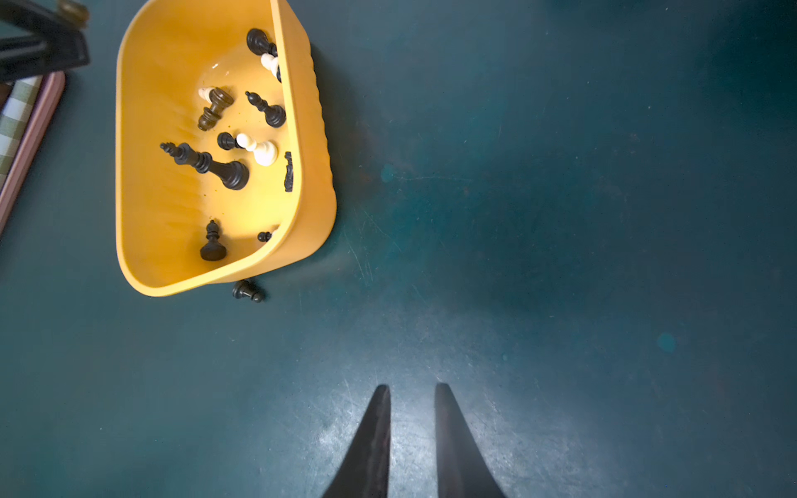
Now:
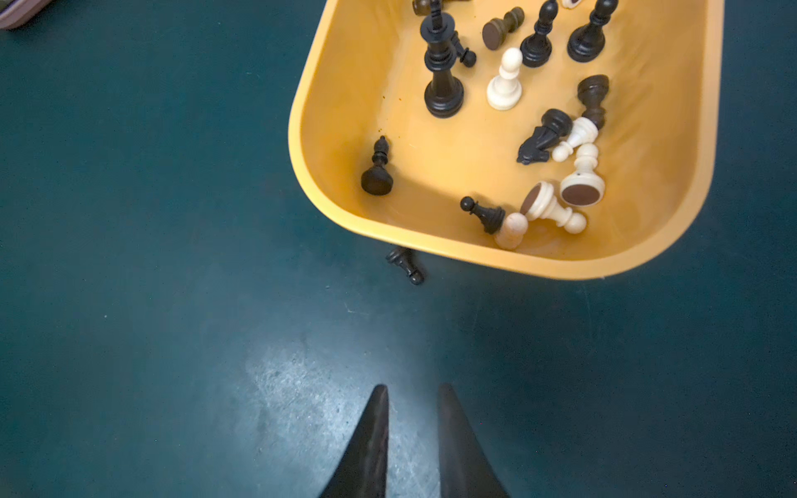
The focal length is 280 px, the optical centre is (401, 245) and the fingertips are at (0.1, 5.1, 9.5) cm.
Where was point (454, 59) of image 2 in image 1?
[209, 159]
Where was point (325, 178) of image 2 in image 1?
[158, 274]
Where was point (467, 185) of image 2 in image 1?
[268, 222]
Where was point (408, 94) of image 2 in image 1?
[218, 184]
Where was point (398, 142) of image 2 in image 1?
[223, 218]
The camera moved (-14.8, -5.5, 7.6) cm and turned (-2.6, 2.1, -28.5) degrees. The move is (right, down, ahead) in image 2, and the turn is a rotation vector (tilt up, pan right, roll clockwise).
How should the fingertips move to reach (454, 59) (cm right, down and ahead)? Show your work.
Match in image 1: (209, 159)
Lens distortion: small
Without the rotation = (209, 159) rotated by (2.6, -2.1, 28.5) degrees = (261, 55)
Shift in x = 261 − 454 = -193 px
Pixels from centre = 261 − 401 = -140 px
Depth = (focal length × move right − pixels from centre × move ahead) / shift = (280 × (-14.8) − (-140) × 7.6) / (-193) = (-4144 − (-1064)) / (-193) = -3080 / (-193) = 16.0 cm
Right of the camera ≈ 3.0 cm
Down from the camera ≈ -9.9 cm
From the fingertips = (right, down, depth) − fingertips = (3.0, -9.9, 16.0) − (0.1, 5.1, 9.5) = (2.9, -15.0, 6.5) cm
Between the fingers? no
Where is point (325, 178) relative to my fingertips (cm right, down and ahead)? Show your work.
Match in image 1: (158, 274)
Lens distortion: small
Without the rotation = (158, 274) rotated by (2.6, -2.1, 28.5) degrees = (158, 136)
Shift in x = 158 − 325 = -167 px
Pixels from centre = 158 − 401 = -243 px
Depth = (focal length × move right − pixels from centre × move ahead) / shift = (280 × (-14.8) − (-243) × 7.6) / (-167) = (-4144 − (-1846.8)) / (-167) = -2297.2 / (-167) = 13.8 cm
Right of the camera ≈ -3.7 cm
Down from the camera ≈ -3.1 cm
From the fingertips = (right, down, depth) − fingertips = (-3.7, -3.1, 13.8) − (0.1, 5.1, 9.5) = (-3.8, -8.2, 4.3) cm
Between the fingers? no
